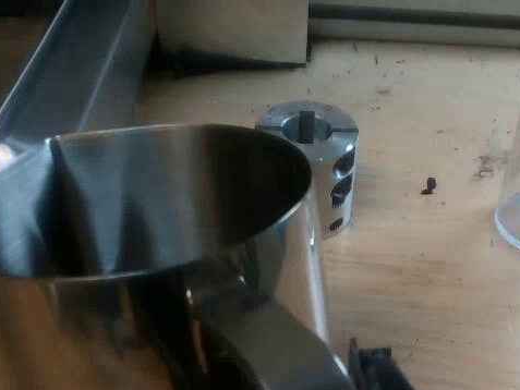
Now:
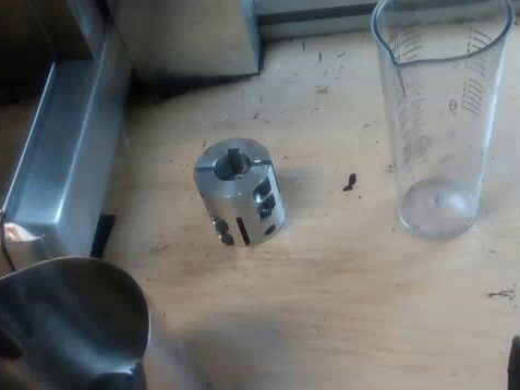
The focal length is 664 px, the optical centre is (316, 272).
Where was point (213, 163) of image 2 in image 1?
[282, 123]
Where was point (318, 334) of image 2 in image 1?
[410, 358]
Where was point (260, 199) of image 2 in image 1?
[339, 176]
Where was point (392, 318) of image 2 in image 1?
[509, 347]
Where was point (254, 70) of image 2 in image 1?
[302, 59]
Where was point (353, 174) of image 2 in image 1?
[432, 179]
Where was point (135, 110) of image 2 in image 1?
[151, 83]
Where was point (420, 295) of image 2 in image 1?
out of view
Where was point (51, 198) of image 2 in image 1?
[62, 125]
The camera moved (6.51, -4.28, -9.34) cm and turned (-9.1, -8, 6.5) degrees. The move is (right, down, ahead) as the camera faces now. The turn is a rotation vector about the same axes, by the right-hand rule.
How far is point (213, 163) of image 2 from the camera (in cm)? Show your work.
Same point in image 1: (282, 123)
Lens distortion: small
Corrected for the turn = (282, 123) rotated by (9.1, 8, -6.5) degrees = (352, 7)
Shift in y = 7 - 163 = -156 px
Pixels from centre = 7 - 272 = -265 px
Depth = (focal length * move down - pixels from centre * move ahead) / shift = (664 * (-4.28) - (-265) * (-9.34)) / (-156) = (-2841.92 - 2475.1) / (-156) = -5317.02 / (-156) = 34.1 cm
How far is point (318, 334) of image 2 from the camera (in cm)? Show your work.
Same point in image 1: (410, 358)
Lens distortion: small
Corrected for the turn = (410, 358) rotated by (9.1, 8, -6.5) degrees = (510, 236)
Shift in x = 510 - 318 = 192 px
Pixels from centre = 510 - 316 = 194 px
Depth = (focal length * move right - pixels from centre * move ahead) / shift = (664 * 6.51 - 194 * (-9.34)) / 192 = (4322.64 - (-1811.96)) / 192 = 6134.6 / 192 = 32.0 cm
